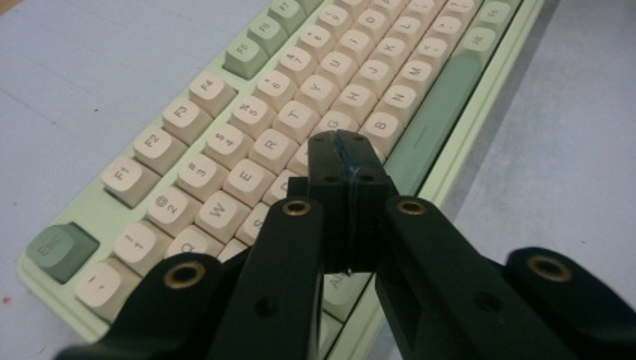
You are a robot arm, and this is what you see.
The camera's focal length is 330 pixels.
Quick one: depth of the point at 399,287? about 3.1 inches
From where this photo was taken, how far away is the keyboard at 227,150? about 5.7 inches
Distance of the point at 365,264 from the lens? about 3.5 inches
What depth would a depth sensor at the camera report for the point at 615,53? about 7.5 inches
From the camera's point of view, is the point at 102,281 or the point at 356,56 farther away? the point at 356,56
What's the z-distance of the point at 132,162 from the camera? about 5.6 inches
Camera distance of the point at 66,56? about 9.7 inches
